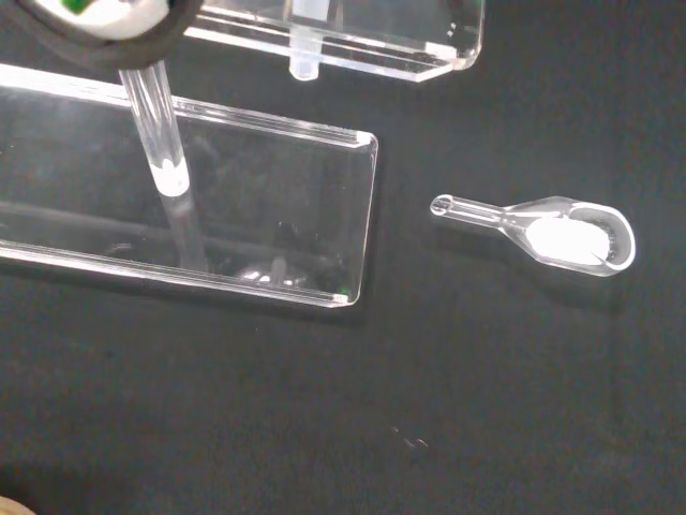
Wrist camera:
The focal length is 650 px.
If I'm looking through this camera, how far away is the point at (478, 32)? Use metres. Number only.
0.155

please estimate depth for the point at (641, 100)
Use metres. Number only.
0.387

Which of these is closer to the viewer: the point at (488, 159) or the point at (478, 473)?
point at (478, 473)

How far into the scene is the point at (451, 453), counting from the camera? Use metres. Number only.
0.307

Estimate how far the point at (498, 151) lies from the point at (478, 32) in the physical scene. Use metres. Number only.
0.215

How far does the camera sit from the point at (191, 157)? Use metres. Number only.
0.335

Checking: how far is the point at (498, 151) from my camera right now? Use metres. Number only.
0.363

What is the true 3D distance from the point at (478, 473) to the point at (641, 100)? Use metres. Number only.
0.237

